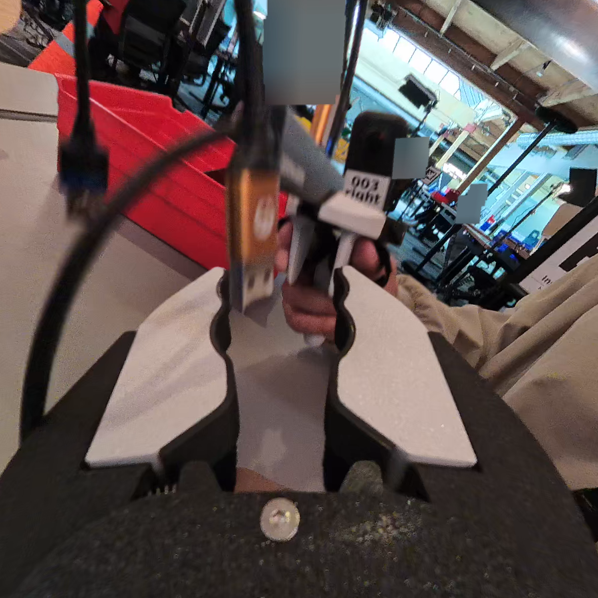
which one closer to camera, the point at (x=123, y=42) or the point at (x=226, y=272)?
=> Closer: the point at (x=226, y=272)
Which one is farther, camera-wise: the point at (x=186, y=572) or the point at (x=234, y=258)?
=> The point at (x=234, y=258).
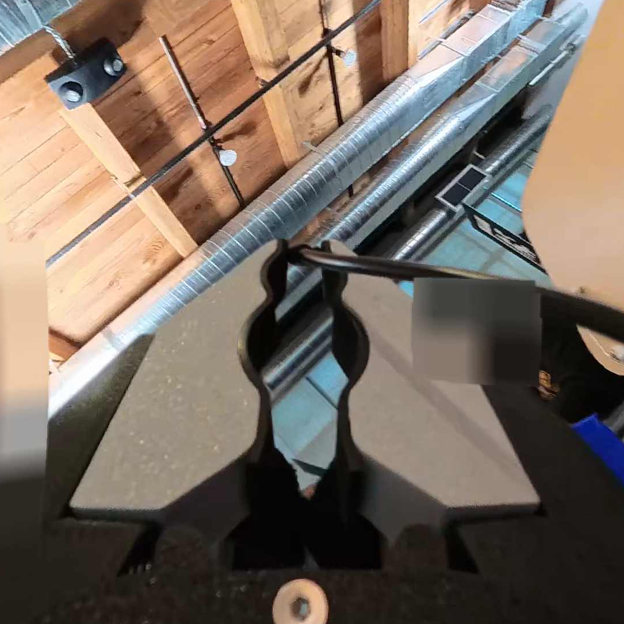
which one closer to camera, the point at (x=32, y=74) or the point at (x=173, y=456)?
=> Closer: the point at (x=173, y=456)
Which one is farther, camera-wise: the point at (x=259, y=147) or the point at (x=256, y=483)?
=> The point at (x=259, y=147).
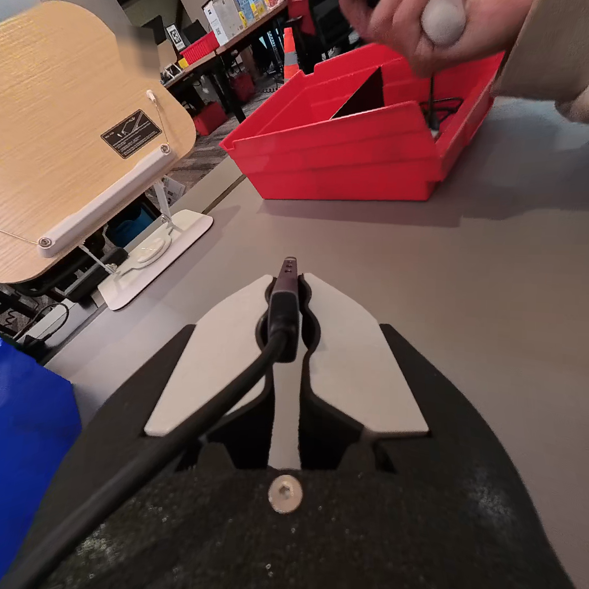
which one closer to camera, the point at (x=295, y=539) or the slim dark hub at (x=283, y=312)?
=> Closer: the point at (x=295, y=539)
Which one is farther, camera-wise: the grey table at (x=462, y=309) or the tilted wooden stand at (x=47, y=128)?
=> The tilted wooden stand.
